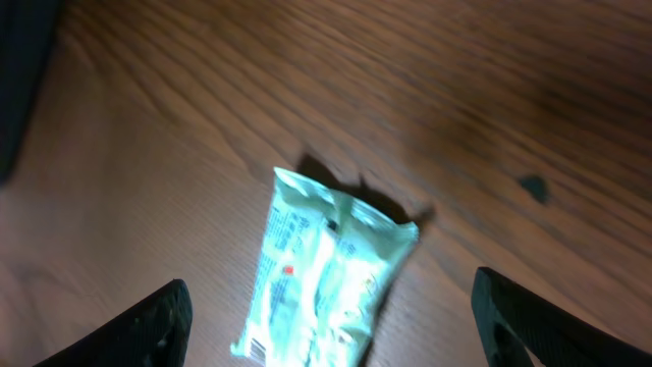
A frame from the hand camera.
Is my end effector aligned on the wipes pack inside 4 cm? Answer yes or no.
Yes.
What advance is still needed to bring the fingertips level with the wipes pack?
6.3 cm.
